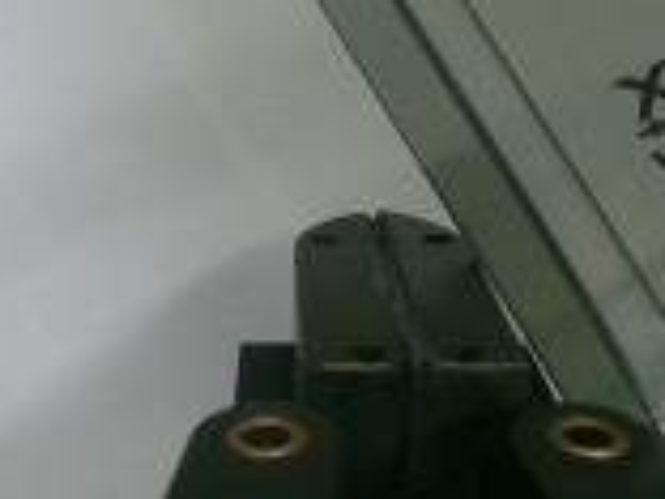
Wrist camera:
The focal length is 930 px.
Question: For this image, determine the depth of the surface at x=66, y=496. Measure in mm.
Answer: 102 millimetres.

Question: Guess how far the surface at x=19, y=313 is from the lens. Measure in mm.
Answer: 111 millimetres.

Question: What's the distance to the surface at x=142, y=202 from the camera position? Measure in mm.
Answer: 120 millimetres.

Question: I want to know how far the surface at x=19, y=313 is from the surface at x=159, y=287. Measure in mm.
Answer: 17 millimetres.

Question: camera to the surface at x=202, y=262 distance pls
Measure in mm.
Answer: 107 millimetres.

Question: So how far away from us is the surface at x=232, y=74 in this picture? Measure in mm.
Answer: 119 millimetres.

